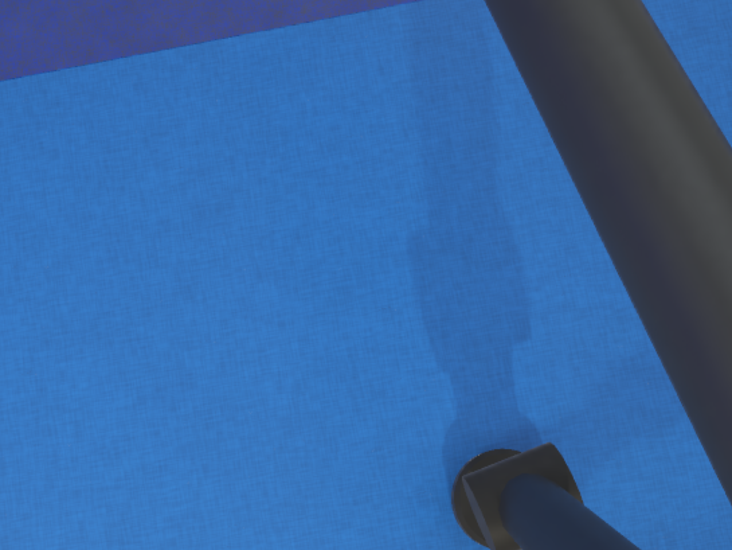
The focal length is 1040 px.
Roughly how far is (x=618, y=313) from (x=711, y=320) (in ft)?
1.931

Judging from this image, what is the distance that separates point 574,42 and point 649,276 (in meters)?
0.083

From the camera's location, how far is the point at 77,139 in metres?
0.885

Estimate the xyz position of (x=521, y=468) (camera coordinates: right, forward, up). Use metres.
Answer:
(0.102, 0.683, -0.127)

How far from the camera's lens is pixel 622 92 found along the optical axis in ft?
1.032

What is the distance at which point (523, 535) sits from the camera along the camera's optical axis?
0.604m

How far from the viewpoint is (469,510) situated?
0.786m

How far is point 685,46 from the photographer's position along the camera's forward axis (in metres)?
0.900

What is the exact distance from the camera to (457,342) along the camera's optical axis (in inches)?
33.37

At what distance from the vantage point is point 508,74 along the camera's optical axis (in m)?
0.895

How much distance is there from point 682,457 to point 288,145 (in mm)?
408

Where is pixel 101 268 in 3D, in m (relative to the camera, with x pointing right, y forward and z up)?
(-0.223, 0.861, 0.006)

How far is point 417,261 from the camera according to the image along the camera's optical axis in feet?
2.827

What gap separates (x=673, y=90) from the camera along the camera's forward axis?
315mm

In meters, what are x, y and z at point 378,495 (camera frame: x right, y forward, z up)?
(0.010, 0.822, -0.175)
